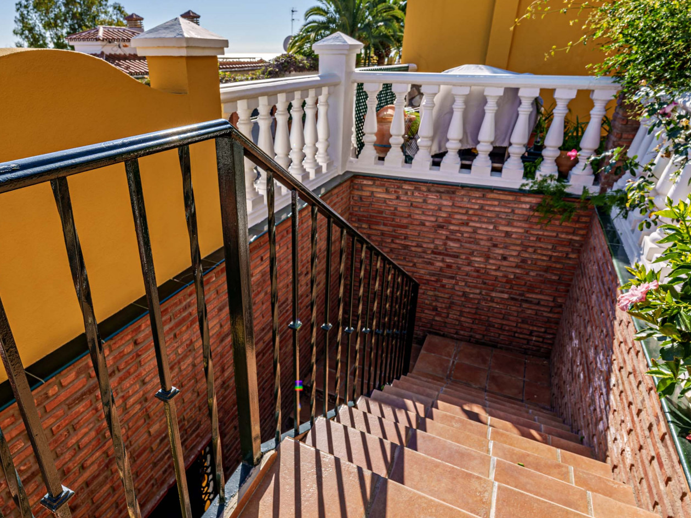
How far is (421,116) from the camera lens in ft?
15.0

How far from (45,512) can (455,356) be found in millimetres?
4308

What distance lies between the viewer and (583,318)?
4067 millimetres

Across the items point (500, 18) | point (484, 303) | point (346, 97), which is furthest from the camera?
point (500, 18)

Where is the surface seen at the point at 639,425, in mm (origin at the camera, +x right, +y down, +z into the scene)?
(1316, 756, 2254)

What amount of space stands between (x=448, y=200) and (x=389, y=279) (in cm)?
123

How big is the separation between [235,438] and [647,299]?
314 centimetres

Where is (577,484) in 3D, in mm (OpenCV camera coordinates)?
(1089, 1077, 2340)

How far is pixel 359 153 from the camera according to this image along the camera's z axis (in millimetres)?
5360

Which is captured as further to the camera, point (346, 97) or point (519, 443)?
point (346, 97)

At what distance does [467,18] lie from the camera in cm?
889

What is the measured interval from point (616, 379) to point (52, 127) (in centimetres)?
316

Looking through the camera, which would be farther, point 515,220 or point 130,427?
point 515,220

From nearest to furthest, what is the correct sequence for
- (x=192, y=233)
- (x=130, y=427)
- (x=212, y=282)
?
(x=192, y=233), (x=130, y=427), (x=212, y=282)

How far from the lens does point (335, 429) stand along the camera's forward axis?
83.0 inches

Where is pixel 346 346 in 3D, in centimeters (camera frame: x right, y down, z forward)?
(-2, 95, 505)

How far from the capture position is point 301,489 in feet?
4.93

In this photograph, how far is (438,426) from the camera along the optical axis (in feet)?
9.63

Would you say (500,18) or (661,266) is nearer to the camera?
(661,266)

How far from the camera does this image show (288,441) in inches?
66.7

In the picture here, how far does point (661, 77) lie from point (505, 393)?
3157mm

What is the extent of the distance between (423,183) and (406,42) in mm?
5928

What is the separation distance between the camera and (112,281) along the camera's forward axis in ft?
7.67
